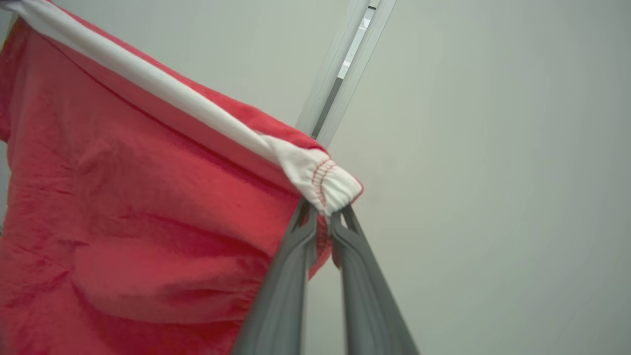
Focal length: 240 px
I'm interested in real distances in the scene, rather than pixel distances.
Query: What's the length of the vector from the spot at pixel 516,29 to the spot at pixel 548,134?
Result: 17.1 cm.
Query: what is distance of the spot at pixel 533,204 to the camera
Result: 37.8 cm.
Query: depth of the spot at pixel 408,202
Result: 43.3 cm.
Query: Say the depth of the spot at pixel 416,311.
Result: 41.4 cm.
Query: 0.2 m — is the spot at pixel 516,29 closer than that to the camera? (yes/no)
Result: No.
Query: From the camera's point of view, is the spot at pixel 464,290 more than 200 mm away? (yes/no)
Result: Yes.
